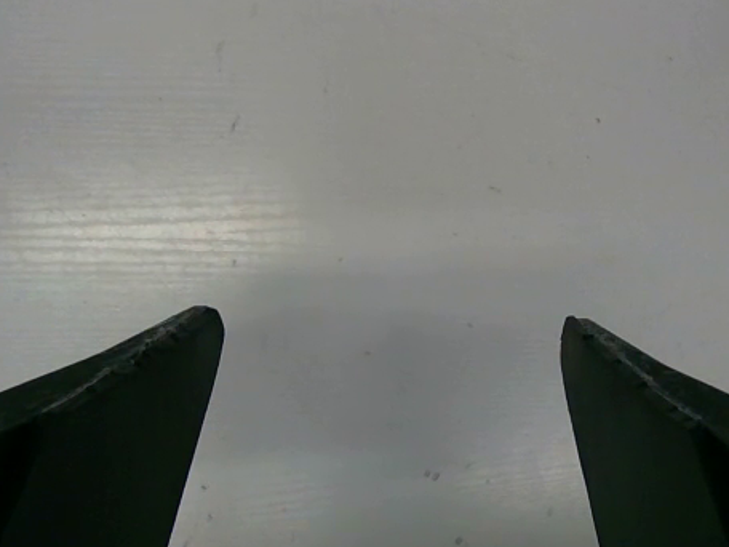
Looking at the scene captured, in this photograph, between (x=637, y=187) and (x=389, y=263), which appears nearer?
(x=389, y=263)

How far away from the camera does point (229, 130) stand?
0.32m

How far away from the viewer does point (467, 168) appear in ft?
1.12

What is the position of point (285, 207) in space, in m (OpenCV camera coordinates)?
(-0.040, -0.034, 0.326)

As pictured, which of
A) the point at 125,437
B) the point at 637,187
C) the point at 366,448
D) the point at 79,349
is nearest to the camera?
the point at 125,437

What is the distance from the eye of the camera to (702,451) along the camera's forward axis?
74 millimetres

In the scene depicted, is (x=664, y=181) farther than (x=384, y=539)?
Yes

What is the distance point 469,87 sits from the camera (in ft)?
1.12

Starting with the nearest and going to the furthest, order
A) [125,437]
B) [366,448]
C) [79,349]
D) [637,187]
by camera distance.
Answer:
[125,437]
[79,349]
[366,448]
[637,187]

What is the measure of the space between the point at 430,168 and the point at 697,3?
8.01 inches

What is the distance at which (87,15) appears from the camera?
1.015 feet

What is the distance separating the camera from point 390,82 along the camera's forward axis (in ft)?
1.10

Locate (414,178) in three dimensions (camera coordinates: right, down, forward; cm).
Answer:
(2.8, -5.1, 33.7)

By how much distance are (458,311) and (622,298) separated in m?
0.10

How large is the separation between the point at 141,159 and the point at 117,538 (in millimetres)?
241

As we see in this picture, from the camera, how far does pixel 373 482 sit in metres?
0.33

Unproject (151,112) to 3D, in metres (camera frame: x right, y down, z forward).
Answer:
(-0.104, -0.079, 0.314)

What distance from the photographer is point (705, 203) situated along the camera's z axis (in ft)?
1.20

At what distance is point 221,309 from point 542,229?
0.18 m

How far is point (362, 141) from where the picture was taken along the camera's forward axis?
33.2 cm

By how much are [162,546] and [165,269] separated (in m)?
0.21

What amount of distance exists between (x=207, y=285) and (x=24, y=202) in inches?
3.61

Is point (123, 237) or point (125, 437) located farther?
point (123, 237)
